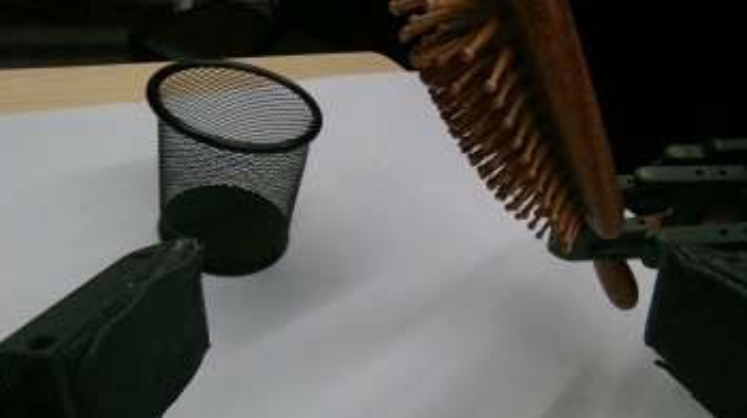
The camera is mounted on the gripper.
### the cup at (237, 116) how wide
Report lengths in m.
0.076 m

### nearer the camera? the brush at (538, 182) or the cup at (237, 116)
the brush

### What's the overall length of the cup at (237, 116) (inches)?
5.0 in

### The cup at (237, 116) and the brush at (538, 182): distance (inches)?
7.9 in

